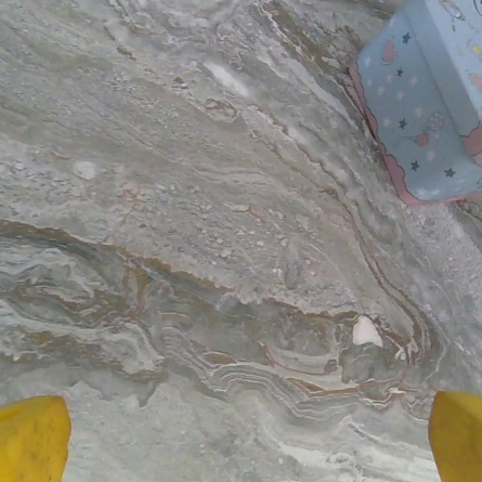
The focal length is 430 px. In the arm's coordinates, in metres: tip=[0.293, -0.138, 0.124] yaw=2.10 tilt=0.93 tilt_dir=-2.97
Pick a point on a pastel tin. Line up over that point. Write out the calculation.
Pastel tin: pixel (468, 83)
Going straight down, the gripper lands at: (140, 427)
Offset right in the picture ≈ 0.155 m
Offset up in the picture ≈ 0.187 m
Picture right, in the arm's axes = (cos(yaw), sin(yaw)) = (cos(2.10), sin(2.10)) = (-0.505, 0.863)
Picture up, in the arm's axes = (-sin(yaw), cos(yaw)) = (-0.863, -0.505)
Move = offset right × picture right + offset up × picture up = 0.155 × (-0.505, 0.863) + 0.187 × (-0.863, -0.505) = (-0.240, 0.039) m
New position = tip + move = (0.293, -0.138) + (-0.240, 0.039) = (0.053, -0.099) m
Distance to move = √((-0.240)² + 0.039²) = 0.243 m
Lined up before moving (within 0.02 m)? 0.243 ≥ 0.02, so no
